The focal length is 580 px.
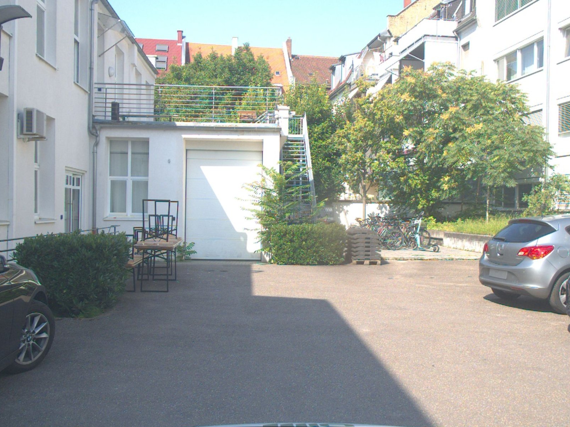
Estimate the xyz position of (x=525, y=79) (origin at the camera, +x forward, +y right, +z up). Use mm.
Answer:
(26751, 11145, 5903)

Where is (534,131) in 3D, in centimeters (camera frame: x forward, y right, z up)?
(2258, 974, 305)

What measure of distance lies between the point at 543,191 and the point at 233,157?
1195 cm

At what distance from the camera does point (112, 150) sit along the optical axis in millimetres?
18116

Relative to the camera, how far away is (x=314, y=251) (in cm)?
1583

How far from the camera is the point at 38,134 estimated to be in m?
12.0

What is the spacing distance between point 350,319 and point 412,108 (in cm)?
1769

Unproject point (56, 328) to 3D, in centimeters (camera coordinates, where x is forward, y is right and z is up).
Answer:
(532, -212, -102)

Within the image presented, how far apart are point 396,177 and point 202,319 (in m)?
21.5

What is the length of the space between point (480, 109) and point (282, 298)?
682 inches

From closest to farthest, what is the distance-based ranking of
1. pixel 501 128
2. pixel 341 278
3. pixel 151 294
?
pixel 151 294
pixel 341 278
pixel 501 128

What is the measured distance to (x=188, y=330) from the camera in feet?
23.0

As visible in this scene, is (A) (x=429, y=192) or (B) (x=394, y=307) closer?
(B) (x=394, y=307)

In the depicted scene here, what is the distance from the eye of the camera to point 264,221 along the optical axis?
1740 cm

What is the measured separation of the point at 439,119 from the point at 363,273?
12215 millimetres

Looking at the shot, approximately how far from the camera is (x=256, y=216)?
60.1 feet

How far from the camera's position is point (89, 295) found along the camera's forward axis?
769cm

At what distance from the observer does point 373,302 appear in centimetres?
945

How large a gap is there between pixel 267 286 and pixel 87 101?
30.2ft

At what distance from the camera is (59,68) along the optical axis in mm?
14362

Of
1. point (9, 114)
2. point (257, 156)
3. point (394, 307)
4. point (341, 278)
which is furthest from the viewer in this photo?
point (257, 156)

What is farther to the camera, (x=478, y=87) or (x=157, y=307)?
(x=478, y=87)

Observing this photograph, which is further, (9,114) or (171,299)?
(9,114)
